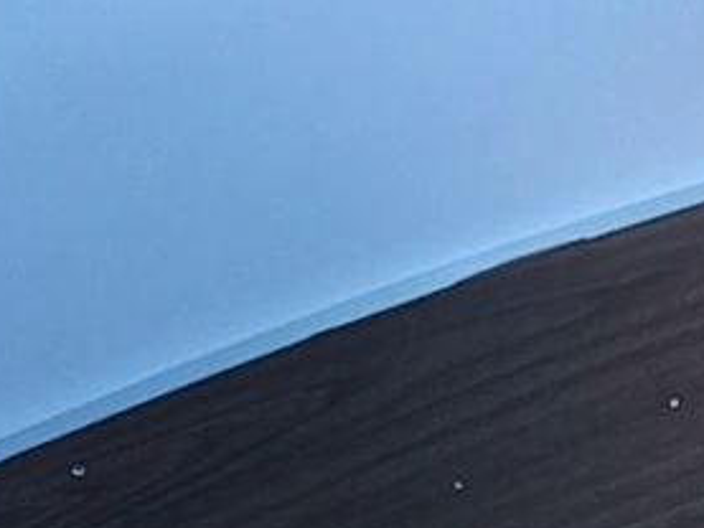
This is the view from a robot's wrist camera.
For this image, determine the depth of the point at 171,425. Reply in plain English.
44.8 cm or so.

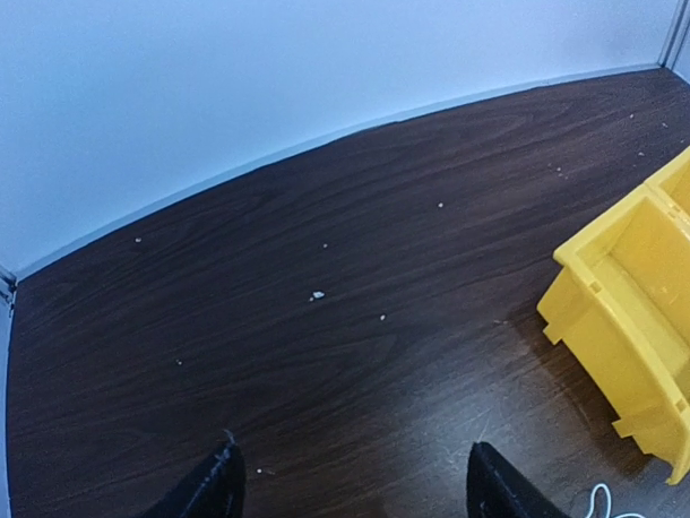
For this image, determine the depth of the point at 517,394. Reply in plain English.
23.6 cm or so.

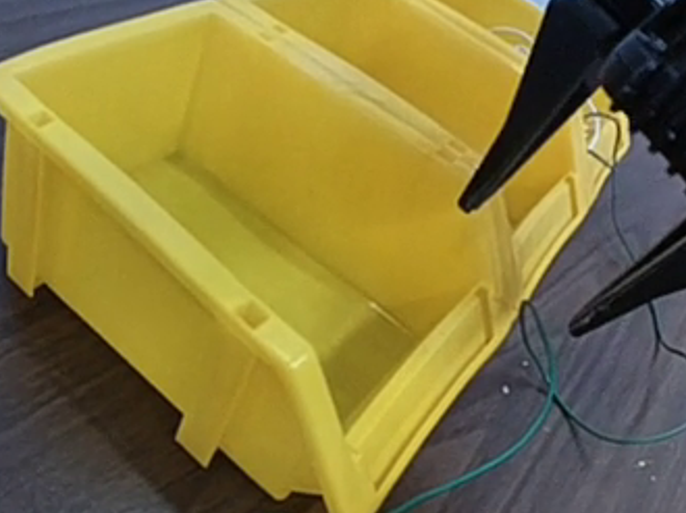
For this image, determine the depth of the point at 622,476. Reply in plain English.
28.0 cm or so.

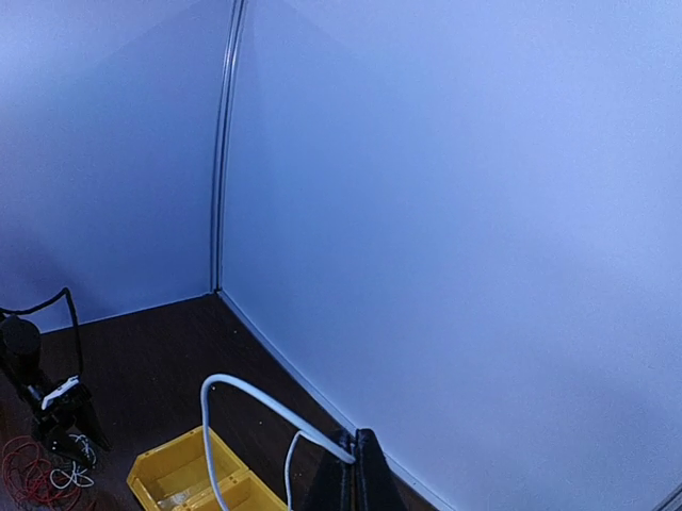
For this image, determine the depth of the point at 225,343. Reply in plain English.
87.1 cm or so.

